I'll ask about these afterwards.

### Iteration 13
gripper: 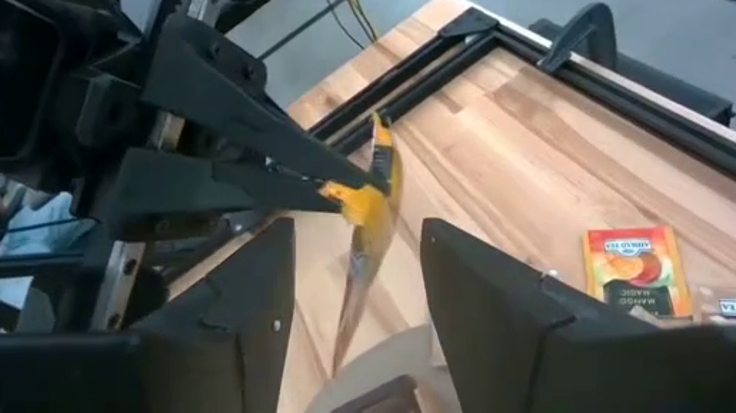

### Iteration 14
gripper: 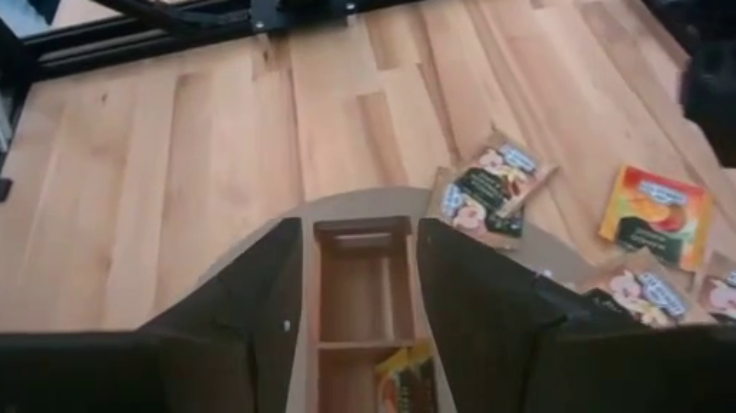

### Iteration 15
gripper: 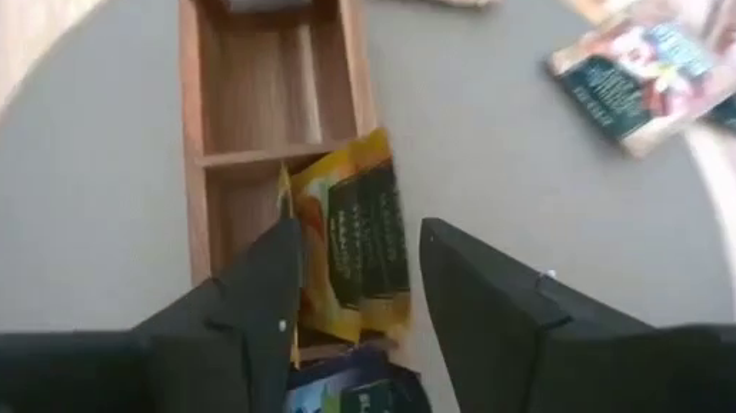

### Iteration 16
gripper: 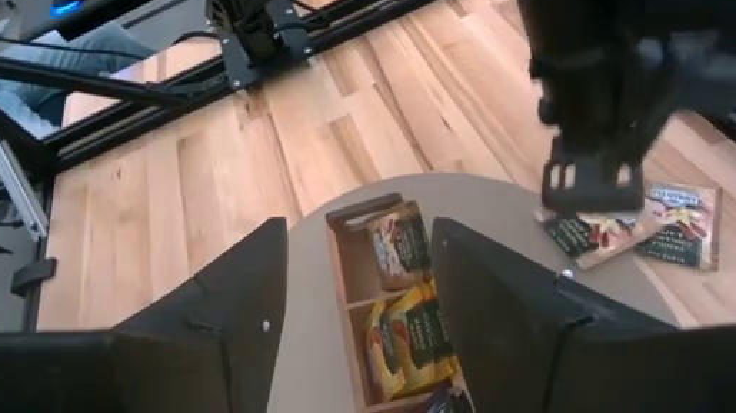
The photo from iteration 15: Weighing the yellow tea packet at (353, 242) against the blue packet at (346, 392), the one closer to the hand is the yellow tea packet.
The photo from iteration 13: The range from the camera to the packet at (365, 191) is 14 cm.
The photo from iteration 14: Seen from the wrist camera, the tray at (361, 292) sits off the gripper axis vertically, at 17 cm down.
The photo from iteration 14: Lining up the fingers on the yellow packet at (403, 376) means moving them 4 cm to the right and 17 cm down.
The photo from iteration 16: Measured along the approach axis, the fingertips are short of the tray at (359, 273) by 23 cm.
